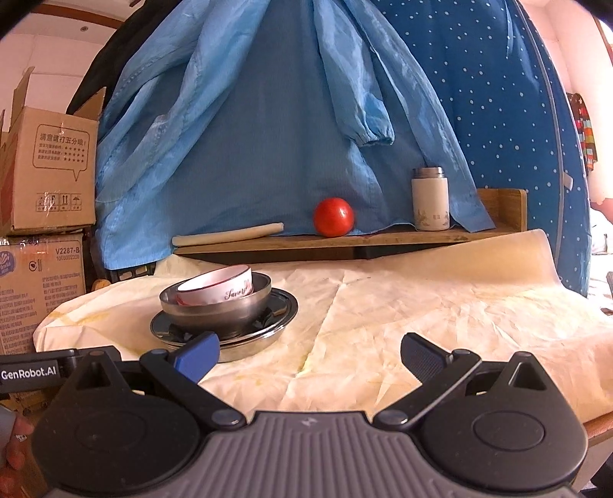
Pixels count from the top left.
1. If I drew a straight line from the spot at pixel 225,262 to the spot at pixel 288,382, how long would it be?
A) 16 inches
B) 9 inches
A)
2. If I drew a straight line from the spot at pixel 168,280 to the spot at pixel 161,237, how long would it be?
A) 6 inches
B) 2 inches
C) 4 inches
C)
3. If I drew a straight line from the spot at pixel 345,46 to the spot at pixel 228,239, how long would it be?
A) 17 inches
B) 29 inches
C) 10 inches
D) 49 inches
A)
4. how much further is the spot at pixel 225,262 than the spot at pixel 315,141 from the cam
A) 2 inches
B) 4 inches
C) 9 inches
B)
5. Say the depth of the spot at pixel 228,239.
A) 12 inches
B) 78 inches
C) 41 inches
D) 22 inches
D)
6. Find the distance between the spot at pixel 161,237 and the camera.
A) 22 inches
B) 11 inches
A)
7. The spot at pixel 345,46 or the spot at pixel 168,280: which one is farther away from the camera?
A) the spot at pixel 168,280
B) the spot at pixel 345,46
A)
